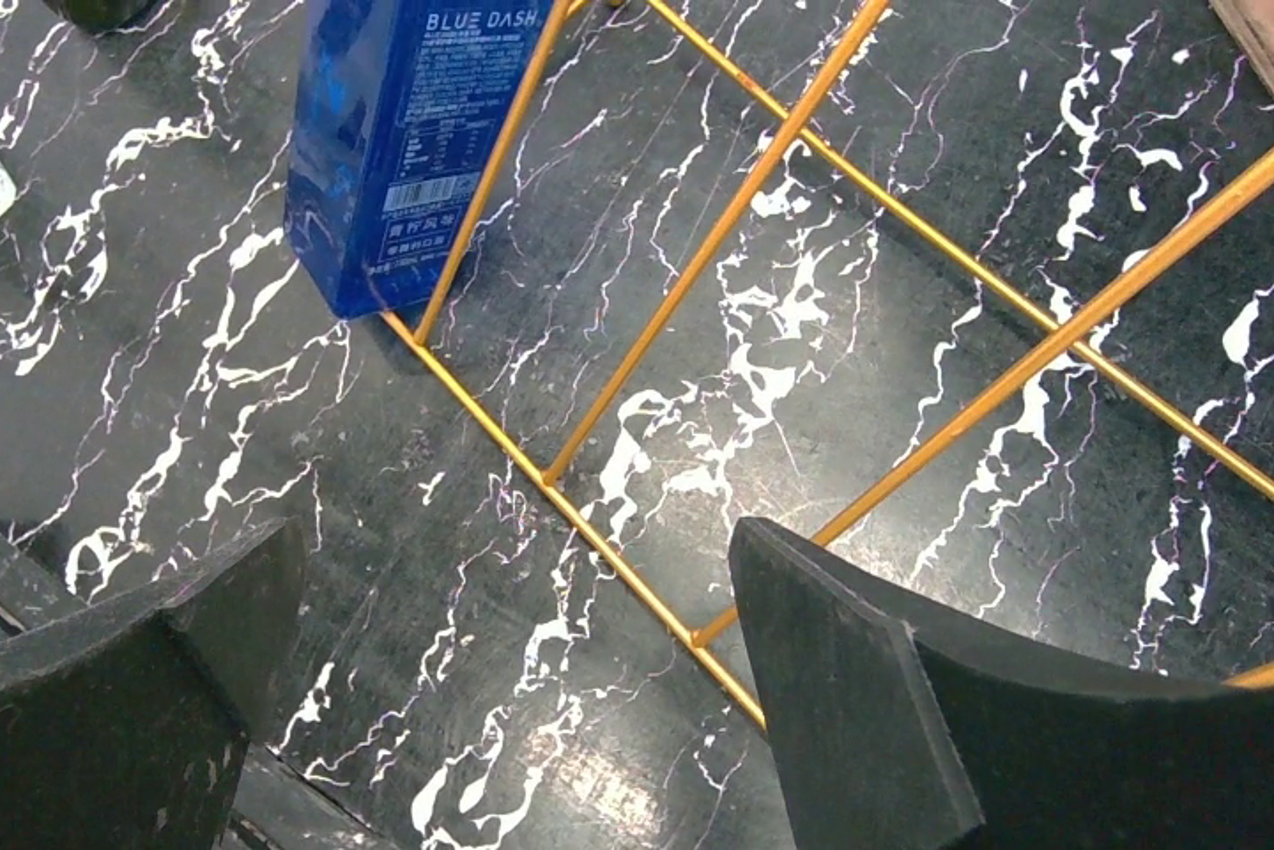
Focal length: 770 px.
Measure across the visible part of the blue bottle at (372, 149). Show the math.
Physical span ≈ 7.6 cm
Edges: (292, 139), (485, 164)
Span in the image = √((485 − 292)² + (164 − 139)²) = 195 px
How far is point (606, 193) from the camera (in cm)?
35.4
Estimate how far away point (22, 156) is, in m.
0.434
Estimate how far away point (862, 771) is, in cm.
9.2
